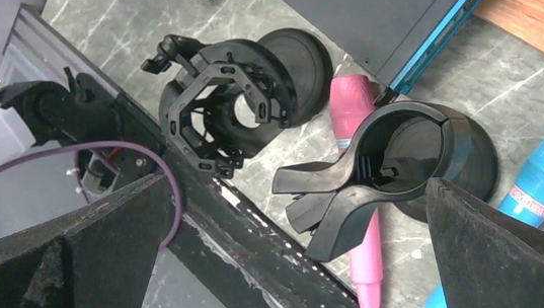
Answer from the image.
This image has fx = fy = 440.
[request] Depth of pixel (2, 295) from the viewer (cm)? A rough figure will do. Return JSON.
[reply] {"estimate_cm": 8}
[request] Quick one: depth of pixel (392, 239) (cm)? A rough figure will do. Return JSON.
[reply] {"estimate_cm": 44}
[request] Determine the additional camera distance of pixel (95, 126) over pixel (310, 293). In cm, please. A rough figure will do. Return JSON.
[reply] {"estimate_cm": 9}
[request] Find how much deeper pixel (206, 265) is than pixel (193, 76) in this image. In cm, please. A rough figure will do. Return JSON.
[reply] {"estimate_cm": 22}
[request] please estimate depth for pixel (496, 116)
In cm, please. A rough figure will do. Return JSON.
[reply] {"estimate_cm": 38}
